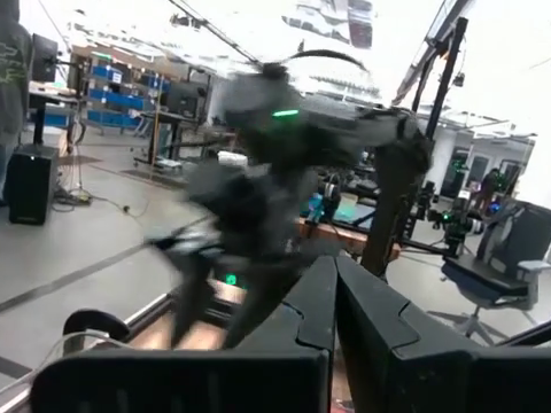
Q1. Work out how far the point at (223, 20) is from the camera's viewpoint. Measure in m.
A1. 5.294

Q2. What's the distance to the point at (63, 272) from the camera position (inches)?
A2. 101.6

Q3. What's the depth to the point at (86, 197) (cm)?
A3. 398.3

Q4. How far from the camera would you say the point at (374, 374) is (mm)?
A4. 67

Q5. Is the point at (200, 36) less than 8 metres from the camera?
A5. yep

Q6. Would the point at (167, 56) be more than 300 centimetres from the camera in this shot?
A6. yep

